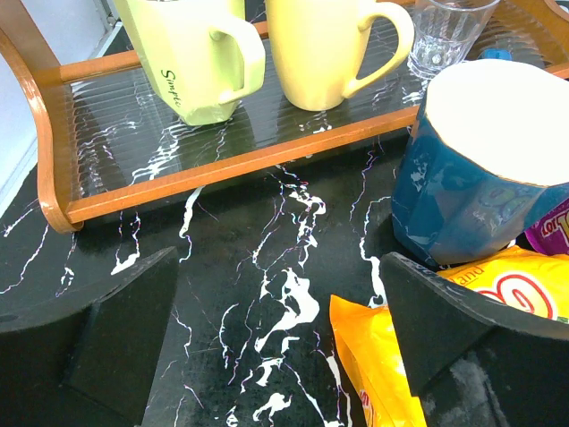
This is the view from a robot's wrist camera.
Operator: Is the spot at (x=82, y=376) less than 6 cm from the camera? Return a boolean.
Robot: False
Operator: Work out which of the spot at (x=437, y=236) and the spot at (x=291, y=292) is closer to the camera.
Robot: The spot at (x=437, y=236)
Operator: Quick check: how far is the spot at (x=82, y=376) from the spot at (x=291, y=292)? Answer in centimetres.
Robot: 16.4 cm
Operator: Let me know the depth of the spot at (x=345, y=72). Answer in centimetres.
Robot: 27.0 cm
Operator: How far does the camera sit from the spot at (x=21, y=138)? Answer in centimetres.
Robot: 32.2 cm
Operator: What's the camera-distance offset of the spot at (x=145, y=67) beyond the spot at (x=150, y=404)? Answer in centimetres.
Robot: 5.4 cm
